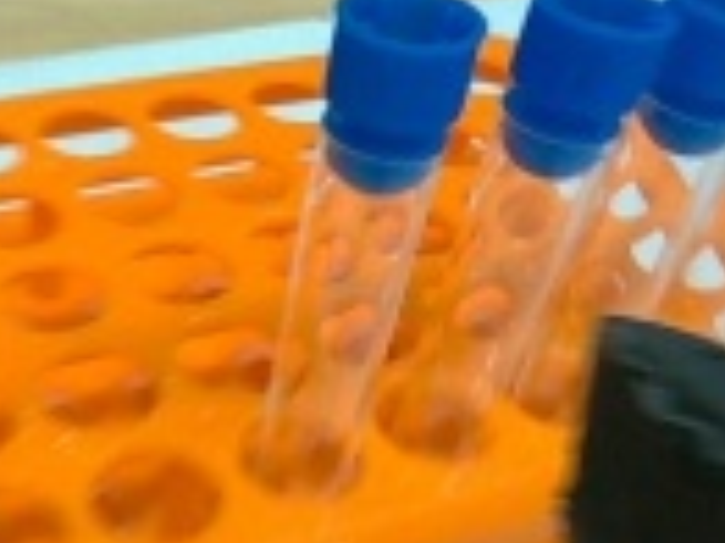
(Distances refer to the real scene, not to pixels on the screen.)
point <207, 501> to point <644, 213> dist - 6.9 cm
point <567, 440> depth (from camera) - 18.5 cm
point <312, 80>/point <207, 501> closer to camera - point <207, 501>
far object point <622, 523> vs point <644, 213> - point <644, 213>
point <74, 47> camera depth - 39.6 cm
